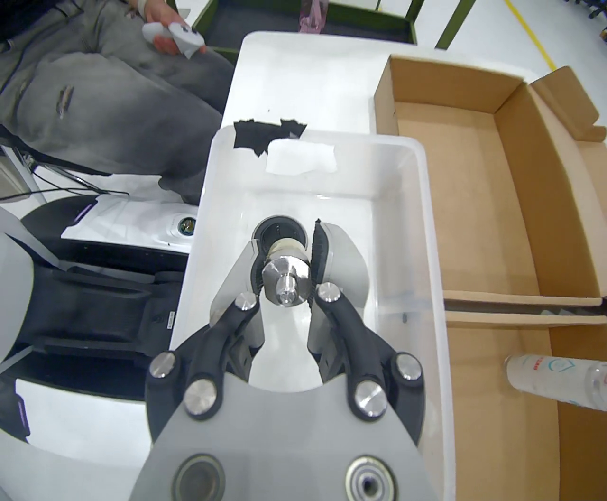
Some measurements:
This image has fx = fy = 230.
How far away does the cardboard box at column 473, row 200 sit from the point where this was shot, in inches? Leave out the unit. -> 11.7
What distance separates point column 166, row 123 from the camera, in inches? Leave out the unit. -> 16.4
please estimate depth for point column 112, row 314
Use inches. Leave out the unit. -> 20.6
